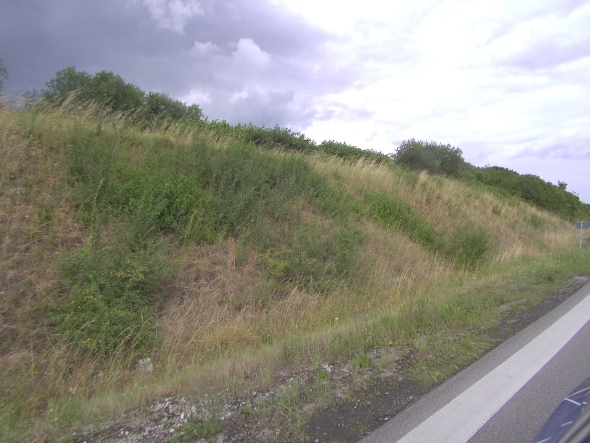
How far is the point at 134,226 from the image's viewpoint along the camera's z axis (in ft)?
21.1

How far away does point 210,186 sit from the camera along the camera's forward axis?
936cm

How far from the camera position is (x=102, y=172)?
7613 mm

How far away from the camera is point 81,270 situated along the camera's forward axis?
530cm

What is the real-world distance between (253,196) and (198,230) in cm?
208

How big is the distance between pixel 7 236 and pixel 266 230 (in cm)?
491

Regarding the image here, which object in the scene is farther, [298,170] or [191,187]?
[298,170]

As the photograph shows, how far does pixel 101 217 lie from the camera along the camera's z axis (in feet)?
22.5

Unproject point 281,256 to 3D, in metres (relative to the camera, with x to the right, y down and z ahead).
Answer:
(-0.30, 0.74, 8.12)

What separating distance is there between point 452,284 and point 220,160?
22.6ft

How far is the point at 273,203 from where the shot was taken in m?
10.1

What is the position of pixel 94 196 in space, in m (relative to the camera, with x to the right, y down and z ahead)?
(-3.71, -0.44, 6.65)

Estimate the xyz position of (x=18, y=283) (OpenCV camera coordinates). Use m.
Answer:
(-3.85, 0.83, 4.98)

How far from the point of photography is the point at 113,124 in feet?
31.0

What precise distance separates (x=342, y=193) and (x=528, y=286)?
6.66 metres

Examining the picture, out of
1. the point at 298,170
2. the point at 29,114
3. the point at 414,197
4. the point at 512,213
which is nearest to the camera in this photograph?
the point at 29,114

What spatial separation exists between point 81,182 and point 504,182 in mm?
50084

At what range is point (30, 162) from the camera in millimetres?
7241

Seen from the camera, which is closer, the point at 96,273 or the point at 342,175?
the point at 96,273

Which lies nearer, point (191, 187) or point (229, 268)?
point (229, 268)

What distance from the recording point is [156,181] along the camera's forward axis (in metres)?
7.94

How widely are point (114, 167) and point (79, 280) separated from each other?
11.6 ft

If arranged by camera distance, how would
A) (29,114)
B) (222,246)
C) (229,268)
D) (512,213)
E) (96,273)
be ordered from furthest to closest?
(512,213) → (29,114) → (222,246) → (229,268) → (96,273)
